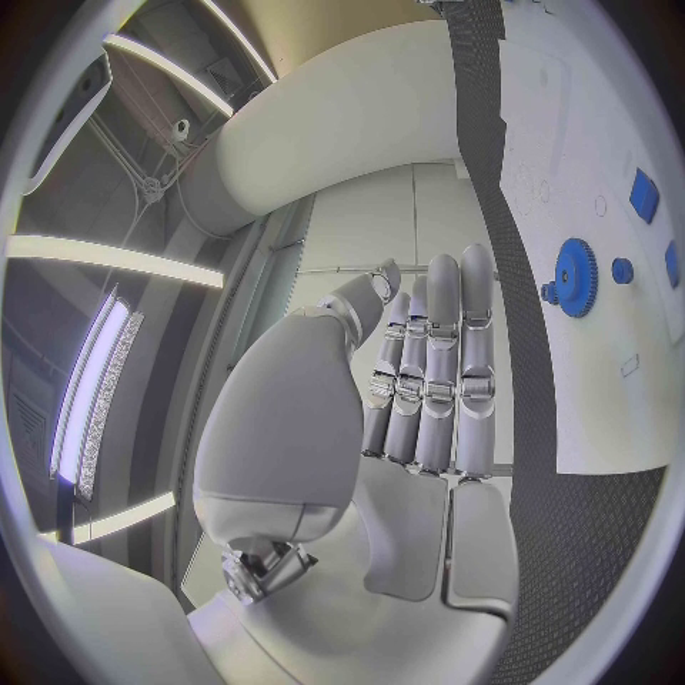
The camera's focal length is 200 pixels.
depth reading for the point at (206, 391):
3.8ft
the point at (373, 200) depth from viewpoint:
4.4ft
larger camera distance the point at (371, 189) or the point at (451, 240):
the point at (371, 189)
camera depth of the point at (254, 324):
5.3ft
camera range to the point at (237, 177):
3.6ft
